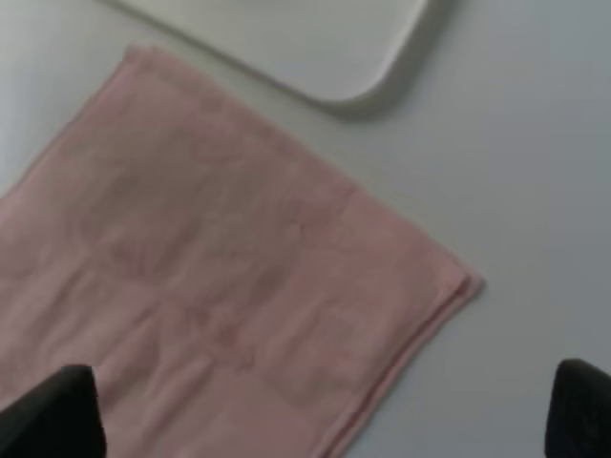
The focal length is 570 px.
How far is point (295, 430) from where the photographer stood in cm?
30.6

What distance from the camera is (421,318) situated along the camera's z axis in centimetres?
31.4

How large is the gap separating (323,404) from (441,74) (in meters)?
0.204

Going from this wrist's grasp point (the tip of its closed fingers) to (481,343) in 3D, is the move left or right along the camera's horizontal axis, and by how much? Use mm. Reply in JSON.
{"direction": "right", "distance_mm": 91}

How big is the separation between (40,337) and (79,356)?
27mm

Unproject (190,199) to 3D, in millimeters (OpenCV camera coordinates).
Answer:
(-68, -20, 344)

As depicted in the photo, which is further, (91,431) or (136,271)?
(136,271)

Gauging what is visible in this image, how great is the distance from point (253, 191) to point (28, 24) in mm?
198

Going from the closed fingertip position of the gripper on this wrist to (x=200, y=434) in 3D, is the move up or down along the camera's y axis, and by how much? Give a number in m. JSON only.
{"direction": "down", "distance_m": 0.077}

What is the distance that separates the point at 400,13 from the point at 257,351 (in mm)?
222

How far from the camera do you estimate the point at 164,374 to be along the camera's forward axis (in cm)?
31.9

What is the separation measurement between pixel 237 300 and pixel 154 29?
0.617 feet

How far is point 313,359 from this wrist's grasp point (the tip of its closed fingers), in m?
0.197

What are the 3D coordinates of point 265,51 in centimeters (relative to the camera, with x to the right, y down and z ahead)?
(-2.4, -11.5, 36.4)

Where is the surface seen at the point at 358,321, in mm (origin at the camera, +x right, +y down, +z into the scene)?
(30, 48, 316)

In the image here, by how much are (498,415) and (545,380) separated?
3.1 cm

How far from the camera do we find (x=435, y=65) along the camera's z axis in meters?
0.350

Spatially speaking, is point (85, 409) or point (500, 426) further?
point (500, 426)

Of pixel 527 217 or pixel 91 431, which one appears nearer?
pixel 91 431

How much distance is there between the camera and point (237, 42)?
36.7 cm

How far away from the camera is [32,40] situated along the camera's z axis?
0.385 metres

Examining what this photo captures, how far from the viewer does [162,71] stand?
36.8 cm

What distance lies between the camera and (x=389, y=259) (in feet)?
1.061

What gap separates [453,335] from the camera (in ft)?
1.030

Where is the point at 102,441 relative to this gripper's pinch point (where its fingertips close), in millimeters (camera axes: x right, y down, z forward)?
(-46, 12, 0)
